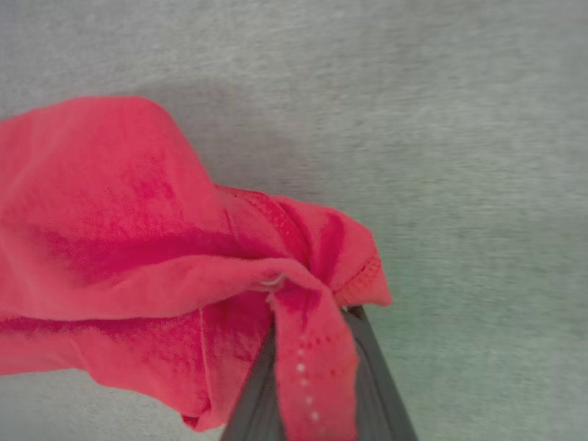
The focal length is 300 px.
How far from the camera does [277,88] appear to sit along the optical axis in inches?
5.57

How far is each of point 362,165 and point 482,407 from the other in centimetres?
12.2

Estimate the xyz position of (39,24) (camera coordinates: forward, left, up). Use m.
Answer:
(0.178, 0.142, 0.110)

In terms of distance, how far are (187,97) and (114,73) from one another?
45mm

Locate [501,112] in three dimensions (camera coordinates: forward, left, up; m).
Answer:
(0.121, -0.085, 0.044)

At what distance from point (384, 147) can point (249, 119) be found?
63 millimetres

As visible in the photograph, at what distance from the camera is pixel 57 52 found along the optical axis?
174 millimetres

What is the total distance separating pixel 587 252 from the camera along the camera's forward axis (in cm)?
11.3

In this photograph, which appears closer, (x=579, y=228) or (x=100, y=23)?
(x=579, y=228)

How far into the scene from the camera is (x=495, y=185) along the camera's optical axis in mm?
121

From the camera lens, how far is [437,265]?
0.414ft

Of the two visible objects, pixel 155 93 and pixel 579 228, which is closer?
pixel 579 228

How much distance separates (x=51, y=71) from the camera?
174 mm

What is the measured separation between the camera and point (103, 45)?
16.5cm

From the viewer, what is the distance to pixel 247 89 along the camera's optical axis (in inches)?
5.71

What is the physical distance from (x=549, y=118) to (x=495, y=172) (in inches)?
1.17

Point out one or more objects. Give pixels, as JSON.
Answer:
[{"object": "garment", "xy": [73, 214]}]
